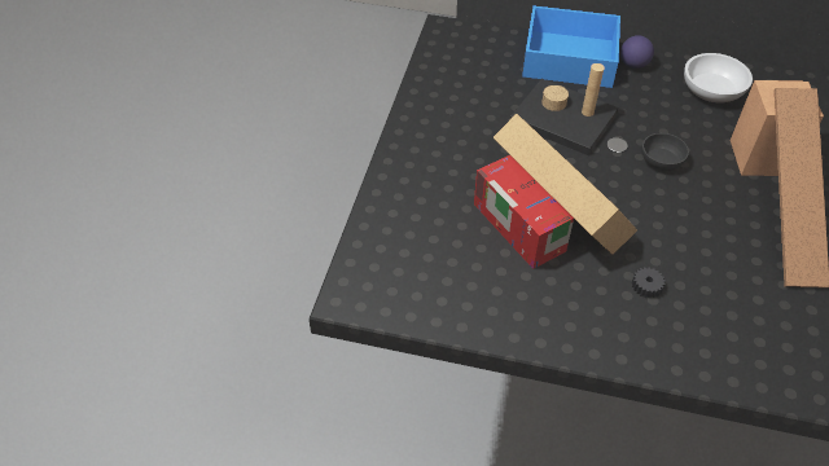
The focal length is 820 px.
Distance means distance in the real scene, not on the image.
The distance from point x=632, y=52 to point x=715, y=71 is 4.5 inches.
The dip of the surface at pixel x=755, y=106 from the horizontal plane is 89 degrees.
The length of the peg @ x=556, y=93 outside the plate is 0.6 inches.
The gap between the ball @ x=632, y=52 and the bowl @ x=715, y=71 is 1.7 inches.
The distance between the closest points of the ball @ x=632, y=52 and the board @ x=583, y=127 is 3.3 inches.
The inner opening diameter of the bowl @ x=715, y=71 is 3.0 inches.
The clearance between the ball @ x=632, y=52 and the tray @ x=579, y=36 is 0.2 inches.
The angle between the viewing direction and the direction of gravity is 41 degrees.
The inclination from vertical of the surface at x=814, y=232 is 60 degrees.
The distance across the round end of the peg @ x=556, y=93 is 1.2 inches.
